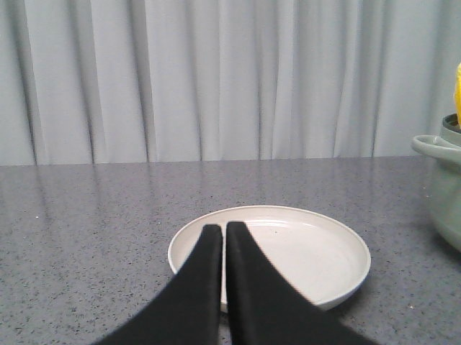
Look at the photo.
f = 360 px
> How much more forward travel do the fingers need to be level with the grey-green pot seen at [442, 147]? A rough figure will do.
About 20 cm, forward only.
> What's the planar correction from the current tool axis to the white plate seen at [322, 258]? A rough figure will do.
You'd move 10 cm to the right and 16 cm down.
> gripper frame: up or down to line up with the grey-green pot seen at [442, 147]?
Move down.
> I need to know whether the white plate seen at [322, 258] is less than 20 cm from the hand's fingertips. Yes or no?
No.
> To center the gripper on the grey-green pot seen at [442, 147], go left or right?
Right, I think.
